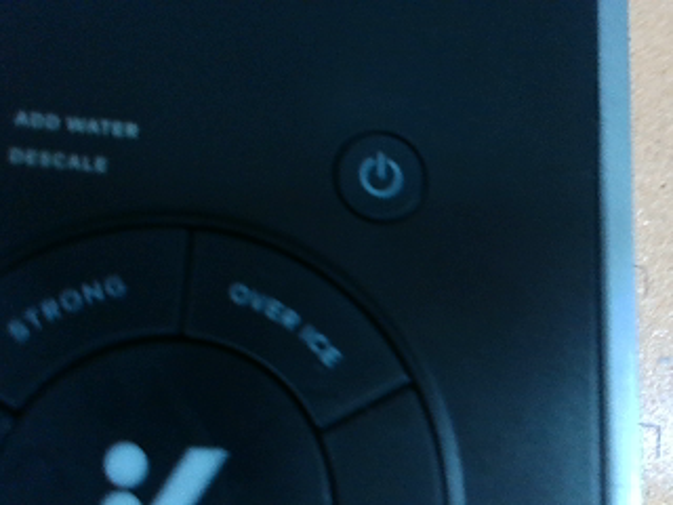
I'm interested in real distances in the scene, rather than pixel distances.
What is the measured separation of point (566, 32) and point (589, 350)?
0.04 meters

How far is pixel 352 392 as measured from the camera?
0.259 feet

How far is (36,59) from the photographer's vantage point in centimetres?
8.1

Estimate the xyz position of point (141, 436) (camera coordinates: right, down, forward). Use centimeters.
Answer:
(-2.4, 2.1, 7.5)

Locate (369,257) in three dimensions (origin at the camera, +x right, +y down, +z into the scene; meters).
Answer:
(0.003, 0.001, 0.083)

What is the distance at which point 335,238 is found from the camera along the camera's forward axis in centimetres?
8.2

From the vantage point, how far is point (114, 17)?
8.3cm

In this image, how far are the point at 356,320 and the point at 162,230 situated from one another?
0.03 m

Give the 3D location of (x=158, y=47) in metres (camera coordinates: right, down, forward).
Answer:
(-0.024, -0.026, 0.083)

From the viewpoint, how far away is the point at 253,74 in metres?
0.08

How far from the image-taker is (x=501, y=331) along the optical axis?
0.08 meters

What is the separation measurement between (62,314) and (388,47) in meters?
0.05

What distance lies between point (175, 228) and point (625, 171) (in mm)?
62

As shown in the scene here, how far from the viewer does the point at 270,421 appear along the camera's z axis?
0.253 ft

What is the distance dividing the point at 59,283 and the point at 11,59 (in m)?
0.03

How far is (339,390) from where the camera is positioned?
0.08 meters

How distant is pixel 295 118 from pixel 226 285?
0.02 m

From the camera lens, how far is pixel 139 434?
7.5 cm
